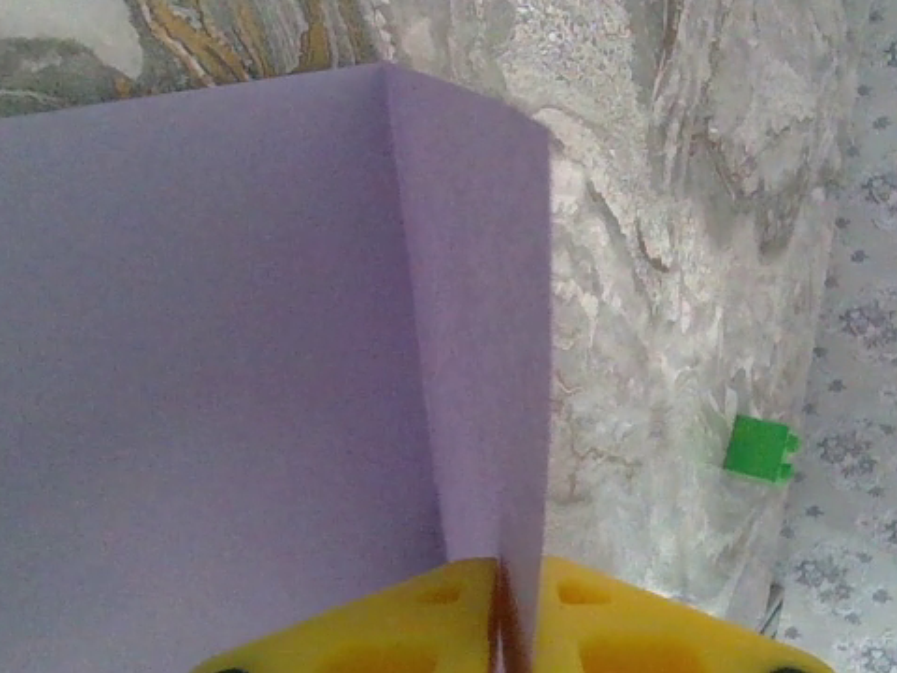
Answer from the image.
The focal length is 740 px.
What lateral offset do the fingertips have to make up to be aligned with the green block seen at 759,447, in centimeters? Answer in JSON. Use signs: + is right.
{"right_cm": 13.7}

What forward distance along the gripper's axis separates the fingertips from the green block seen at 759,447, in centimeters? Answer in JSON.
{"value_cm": 26.0}

